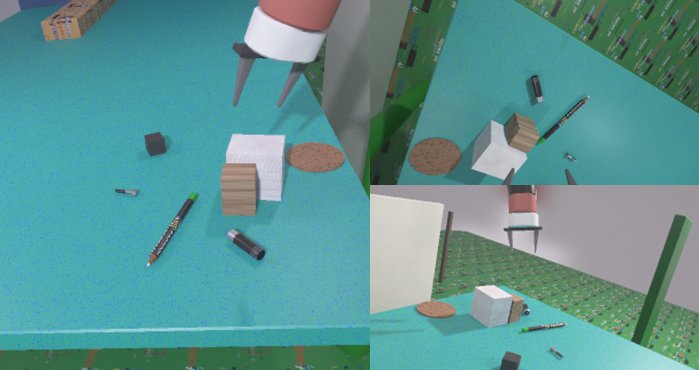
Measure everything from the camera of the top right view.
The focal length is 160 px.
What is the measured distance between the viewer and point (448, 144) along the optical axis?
1.013ft

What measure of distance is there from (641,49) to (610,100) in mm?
1190

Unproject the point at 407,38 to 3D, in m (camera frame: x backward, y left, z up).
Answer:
(-0.905, 0.692, 0.291)

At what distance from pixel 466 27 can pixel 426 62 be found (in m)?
0.897

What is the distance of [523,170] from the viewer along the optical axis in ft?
1.259

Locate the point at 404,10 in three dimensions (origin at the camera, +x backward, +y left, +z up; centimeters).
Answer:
(-82.4, 64.3, 40.6)

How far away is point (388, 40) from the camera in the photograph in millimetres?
787

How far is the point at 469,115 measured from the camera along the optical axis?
0.990 ft

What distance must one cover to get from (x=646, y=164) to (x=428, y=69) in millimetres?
1144

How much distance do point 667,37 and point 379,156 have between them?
89.72 inches

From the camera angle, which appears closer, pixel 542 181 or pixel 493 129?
pixel 493 129

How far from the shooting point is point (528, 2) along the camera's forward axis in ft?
3.206

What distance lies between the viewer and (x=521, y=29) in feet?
0.880

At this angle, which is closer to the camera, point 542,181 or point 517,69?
point 517,69

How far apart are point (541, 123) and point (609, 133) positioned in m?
0.185

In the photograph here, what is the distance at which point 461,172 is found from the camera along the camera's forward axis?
0.344 meters

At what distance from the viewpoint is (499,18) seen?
25.5 centimetres

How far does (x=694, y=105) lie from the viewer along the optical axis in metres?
1.700

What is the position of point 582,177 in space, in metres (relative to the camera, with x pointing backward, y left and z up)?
(-0.446, -0.131, -0.233)

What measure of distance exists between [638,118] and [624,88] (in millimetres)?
107
